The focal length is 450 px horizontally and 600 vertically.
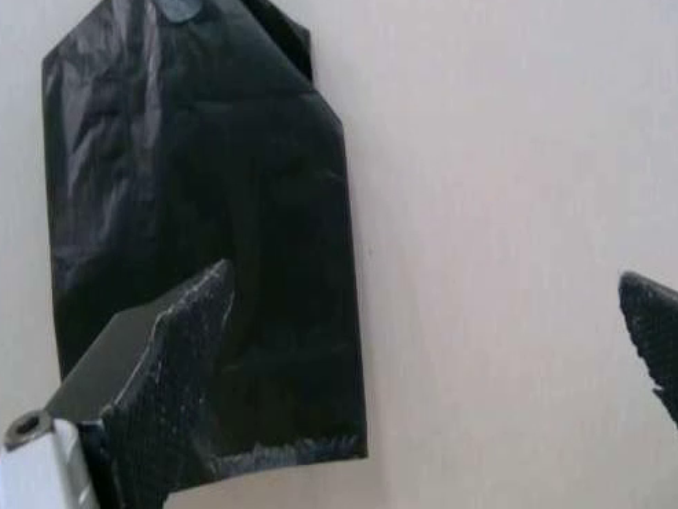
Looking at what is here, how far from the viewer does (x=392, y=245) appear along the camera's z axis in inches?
22.86

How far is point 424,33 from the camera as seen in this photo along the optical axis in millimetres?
535

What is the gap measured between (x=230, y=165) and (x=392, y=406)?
32.2 cm

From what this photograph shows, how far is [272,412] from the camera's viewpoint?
0.533 meters

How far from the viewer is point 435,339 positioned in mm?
598

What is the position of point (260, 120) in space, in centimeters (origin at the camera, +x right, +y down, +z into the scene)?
(-8.6, -11.2, 51.0)

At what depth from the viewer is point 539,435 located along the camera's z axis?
0.611m

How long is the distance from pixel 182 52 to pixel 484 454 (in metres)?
0.547

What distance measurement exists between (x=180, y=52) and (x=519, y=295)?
46.4cm

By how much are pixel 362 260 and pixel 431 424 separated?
0.202m

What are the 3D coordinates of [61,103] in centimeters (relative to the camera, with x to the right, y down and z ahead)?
(-30.5, -12.4, 51.9)

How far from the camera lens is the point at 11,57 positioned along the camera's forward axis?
1.882 feet

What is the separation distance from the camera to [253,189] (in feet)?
1.686

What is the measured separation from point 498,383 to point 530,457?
0.102 m

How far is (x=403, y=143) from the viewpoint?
1.832 feet

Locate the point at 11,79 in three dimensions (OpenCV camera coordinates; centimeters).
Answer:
(-39.8, -16.0, 57.8)

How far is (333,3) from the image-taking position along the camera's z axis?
0.538 metres

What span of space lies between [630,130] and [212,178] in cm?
50.6
